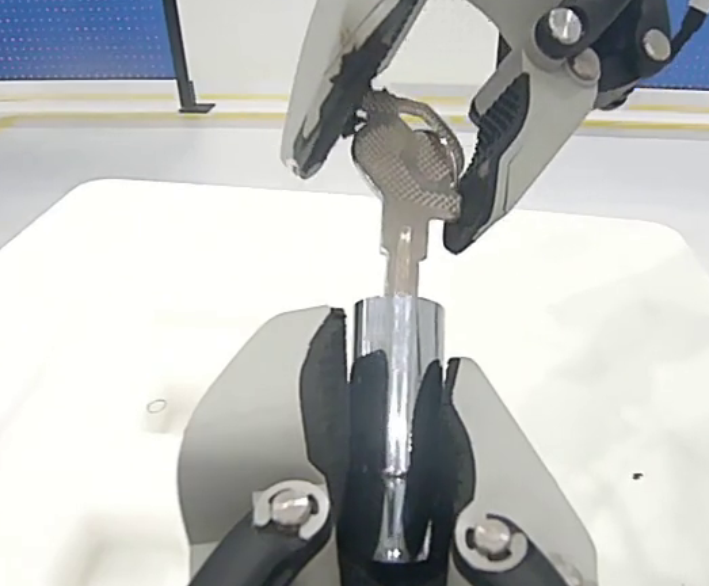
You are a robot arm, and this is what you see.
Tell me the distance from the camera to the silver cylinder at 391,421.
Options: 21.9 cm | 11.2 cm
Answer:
11.2 cm
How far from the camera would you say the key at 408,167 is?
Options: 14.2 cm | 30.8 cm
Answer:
14.2 cm
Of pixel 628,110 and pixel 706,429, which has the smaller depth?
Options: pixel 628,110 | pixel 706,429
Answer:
pixel 706,429
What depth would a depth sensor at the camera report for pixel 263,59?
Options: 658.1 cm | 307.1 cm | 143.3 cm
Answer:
307.1 cm
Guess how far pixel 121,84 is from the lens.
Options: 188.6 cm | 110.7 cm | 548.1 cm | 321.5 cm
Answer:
321.5 cm
